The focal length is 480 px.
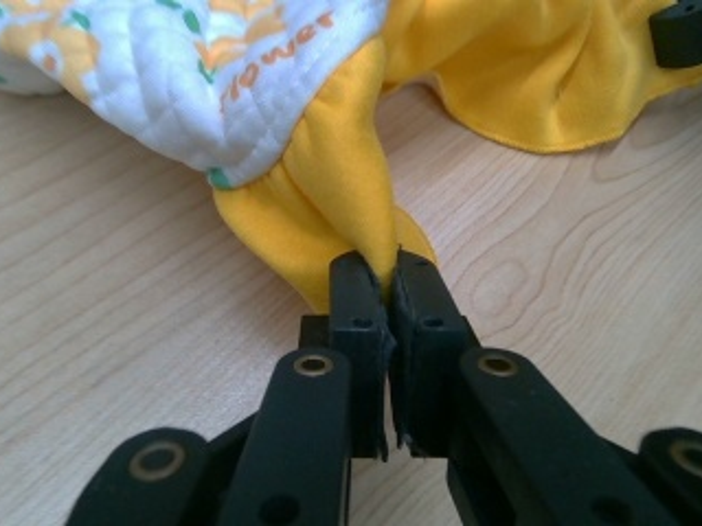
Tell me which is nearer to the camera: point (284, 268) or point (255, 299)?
point (284, 268)

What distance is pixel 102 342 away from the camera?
4.96 inches

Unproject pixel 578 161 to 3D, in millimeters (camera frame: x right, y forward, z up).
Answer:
(86, 184, 39)

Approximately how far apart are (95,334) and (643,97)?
20.8 centimetres

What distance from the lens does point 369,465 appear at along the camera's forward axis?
4.81 inches

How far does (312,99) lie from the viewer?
88 mm

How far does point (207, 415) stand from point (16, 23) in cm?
11.8

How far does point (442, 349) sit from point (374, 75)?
5.2 cm

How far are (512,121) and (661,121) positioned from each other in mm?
73

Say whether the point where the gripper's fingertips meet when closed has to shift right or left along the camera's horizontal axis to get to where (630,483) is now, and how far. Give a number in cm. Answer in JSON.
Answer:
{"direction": "right", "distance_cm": 2.5}

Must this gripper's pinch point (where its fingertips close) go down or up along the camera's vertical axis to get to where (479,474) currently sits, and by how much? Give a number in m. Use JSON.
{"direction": "down", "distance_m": 0.024}

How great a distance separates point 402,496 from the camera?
12.0 centimetres

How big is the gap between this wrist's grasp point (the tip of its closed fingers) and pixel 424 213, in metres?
0.058

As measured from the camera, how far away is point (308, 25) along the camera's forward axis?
102 millimetres

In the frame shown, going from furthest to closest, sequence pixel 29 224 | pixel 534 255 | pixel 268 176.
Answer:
1. pixel 534 255
2. pixel 29 224
3. pixel 268 176

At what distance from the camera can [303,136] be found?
0.291ft

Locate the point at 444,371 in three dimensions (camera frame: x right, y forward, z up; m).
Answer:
(0.015, 0.078, -0.018)

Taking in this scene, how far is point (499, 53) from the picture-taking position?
0.167 metres

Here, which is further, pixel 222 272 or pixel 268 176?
pixel 222 272

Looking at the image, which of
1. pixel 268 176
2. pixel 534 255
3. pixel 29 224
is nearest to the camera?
pixel 268 176

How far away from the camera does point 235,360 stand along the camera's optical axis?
129 mm

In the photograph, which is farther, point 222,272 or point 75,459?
point 222,272

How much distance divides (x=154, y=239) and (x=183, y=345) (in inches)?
1.39

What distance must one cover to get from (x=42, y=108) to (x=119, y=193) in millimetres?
47

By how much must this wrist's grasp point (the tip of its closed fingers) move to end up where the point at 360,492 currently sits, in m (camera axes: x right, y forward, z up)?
(-0.002, 0.005, -0.050)

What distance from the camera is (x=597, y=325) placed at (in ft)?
0.499

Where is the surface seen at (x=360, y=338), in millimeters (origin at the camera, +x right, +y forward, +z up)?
(1, 77, -12)
